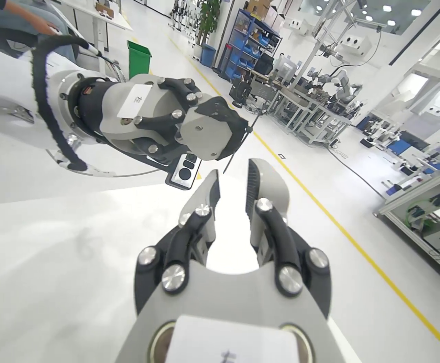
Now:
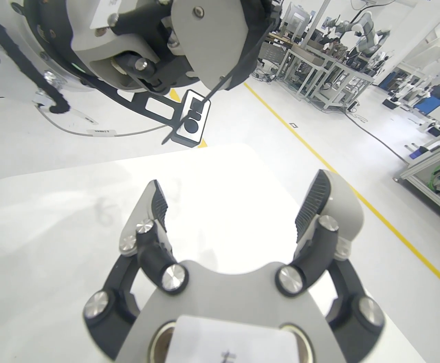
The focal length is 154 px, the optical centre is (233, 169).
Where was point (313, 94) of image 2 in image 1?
[299, 130]
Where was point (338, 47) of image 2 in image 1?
[320, 93]
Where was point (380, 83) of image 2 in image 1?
[357, 124]
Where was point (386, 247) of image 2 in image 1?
[370, 285]
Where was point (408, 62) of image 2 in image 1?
[379, 109]
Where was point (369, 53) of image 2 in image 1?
[346, 101]
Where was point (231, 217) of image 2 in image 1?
[215, 253]
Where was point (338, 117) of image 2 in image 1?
[322, 152]
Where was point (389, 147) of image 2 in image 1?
[368, 183]
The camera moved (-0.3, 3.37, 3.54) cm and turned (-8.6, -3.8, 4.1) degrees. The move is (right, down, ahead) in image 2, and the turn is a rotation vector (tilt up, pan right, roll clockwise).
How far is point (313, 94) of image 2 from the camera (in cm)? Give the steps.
In image 1: (299, 130)
Lens distortion: small
With the camera's turn undone = (299, 130) rotated by (8.6, 3.8, -4.1) degrees = (311, 97)
Shift in y = 97 - 94 = 3 px, too small to triangulate
Depth by eye ≈ 339.5 cm
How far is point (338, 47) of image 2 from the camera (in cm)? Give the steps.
In image 1: (320, 93)
Lens distortion: small
With the camera's turn undone = (320, 93) rotated by (8.6, 3.8, -4.1) degrees = (336, 50)
Shift in y = 50 - 47 = 3 px, too small to triangulate
Depth by eye ≈ 314.1 cm
